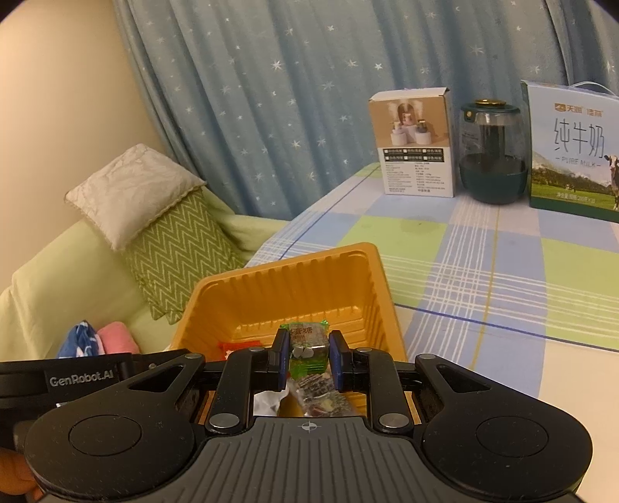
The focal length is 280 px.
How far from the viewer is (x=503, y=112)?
31.6 cm

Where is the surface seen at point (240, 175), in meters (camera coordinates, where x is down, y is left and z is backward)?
(-0.407, 0.301, -1.204)

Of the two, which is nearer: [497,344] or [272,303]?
[497,344]

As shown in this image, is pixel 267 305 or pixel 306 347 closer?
pixel 306 347

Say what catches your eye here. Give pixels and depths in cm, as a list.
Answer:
- green candy packet (306,337): 14.1 cm

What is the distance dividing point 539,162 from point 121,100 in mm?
1574

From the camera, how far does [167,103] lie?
103.8 cm

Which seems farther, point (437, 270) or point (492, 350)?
point (437, 270)

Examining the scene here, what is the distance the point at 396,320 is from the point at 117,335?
926 millimetres

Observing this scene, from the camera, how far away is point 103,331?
2.730 feet

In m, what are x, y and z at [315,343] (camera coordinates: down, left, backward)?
(0.036, -0.003, -0.135)

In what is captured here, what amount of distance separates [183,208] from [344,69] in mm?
727

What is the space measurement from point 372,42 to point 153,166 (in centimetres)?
87.2

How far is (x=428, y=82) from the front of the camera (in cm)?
51.5

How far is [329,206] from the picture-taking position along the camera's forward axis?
550 millimetres

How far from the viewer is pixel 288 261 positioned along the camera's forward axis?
319 millimetres

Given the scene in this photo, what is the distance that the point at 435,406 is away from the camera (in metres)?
0.07

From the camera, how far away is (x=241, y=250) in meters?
1.19
